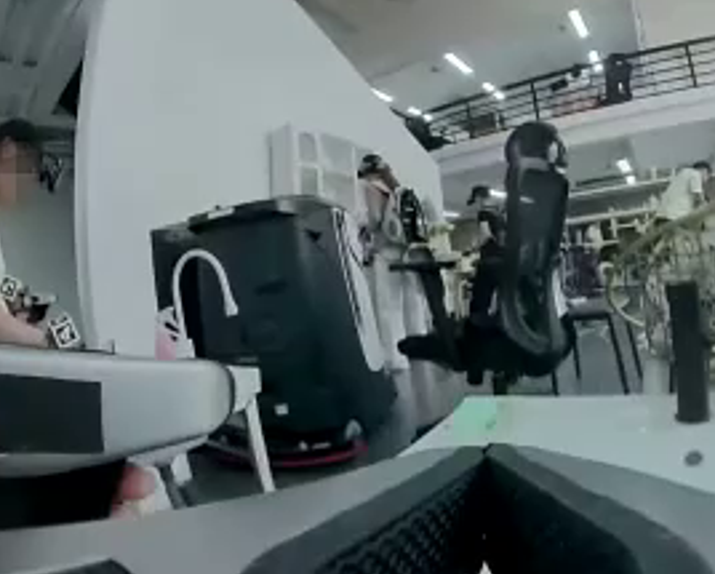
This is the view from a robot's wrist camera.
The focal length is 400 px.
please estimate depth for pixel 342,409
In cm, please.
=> The camera is 159 centimetres from pixel 342,409.
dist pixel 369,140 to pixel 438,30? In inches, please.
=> Just about 134 inches.
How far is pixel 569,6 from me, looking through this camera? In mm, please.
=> That's 4482 millimetres.
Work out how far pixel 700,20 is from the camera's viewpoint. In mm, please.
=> That's 3433 millimetres.
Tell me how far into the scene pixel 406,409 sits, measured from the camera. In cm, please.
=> 200 centimetres.
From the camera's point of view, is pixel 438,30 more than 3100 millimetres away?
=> Yes.
